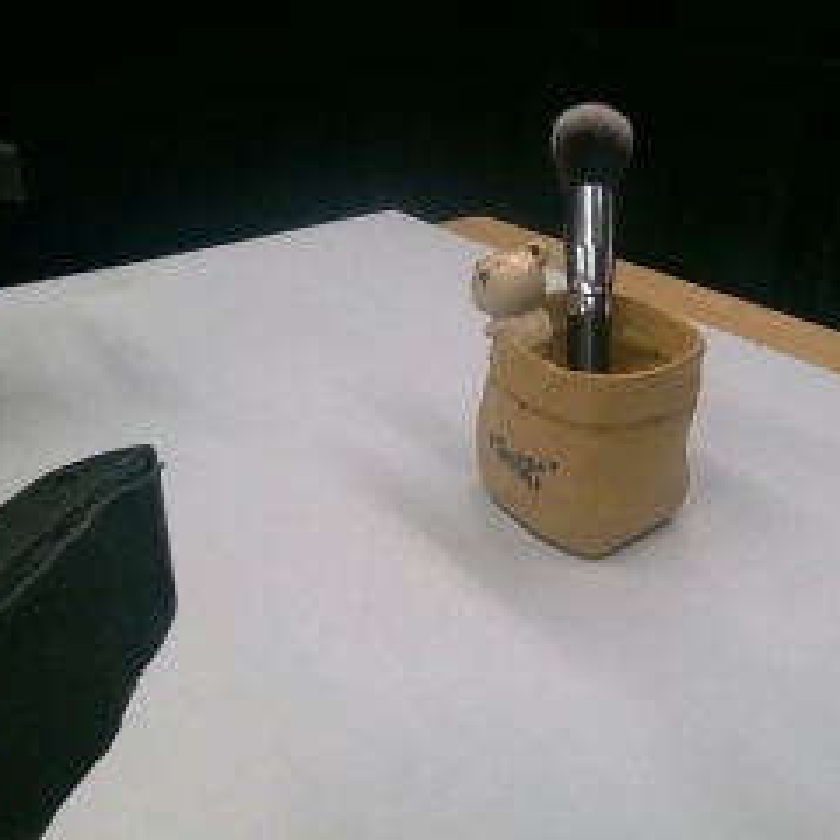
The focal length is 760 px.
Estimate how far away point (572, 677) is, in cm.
23.8
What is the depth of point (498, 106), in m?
1.130
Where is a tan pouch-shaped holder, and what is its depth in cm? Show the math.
Location: (582, 432)
Opposite edges: (482, 412), (687, 436)
Span in the image = √((687 - 482)² + (436 - 412)²) = 206 px
Actual span ≈ 7.6 cm
Distance from the camera = focal length · actual span / span in the image = 760 · 7.6 / 206 = 28.0 cm
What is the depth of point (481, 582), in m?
0.275
